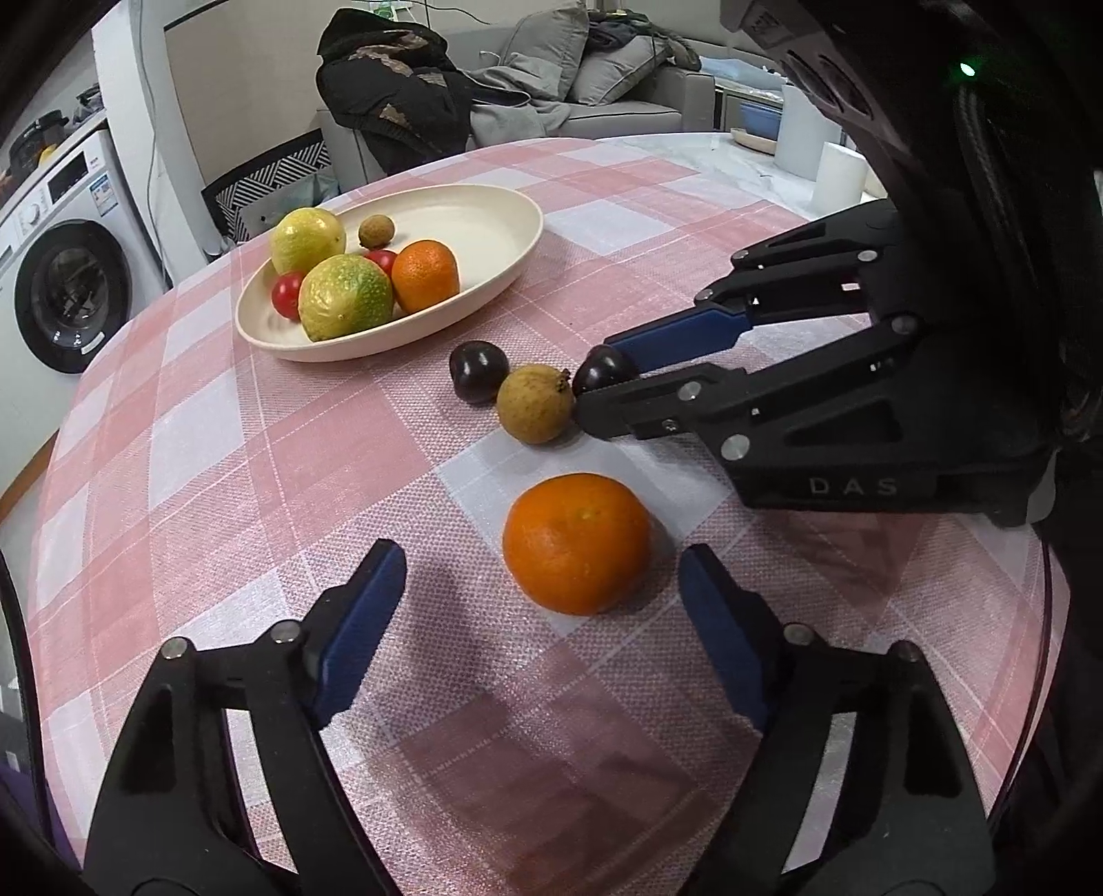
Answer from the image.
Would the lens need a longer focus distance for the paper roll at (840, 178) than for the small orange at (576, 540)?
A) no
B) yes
B
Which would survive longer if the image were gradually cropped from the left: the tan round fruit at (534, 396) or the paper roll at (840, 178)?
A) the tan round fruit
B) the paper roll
B
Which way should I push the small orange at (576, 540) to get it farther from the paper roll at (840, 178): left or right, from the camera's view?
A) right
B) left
B
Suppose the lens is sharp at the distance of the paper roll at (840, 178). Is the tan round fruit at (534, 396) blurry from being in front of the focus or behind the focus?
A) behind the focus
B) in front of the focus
B
